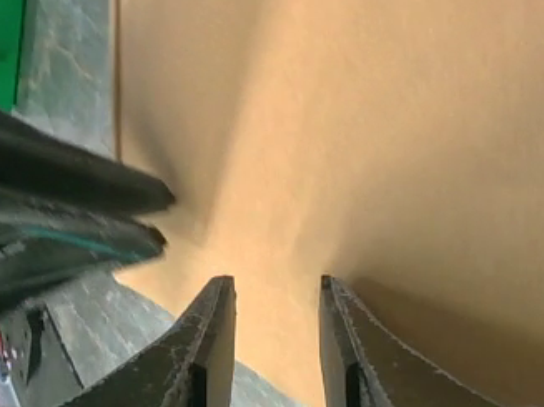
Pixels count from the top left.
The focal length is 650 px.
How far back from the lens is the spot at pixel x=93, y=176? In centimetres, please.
Approx. 20.4 centimetres
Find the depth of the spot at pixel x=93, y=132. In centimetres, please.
Approx. 35.2 centimetres
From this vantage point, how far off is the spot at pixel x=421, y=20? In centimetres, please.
Approx. 12.3 centimetres
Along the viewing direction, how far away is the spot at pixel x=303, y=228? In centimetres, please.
Approx. 15.9 centimetres
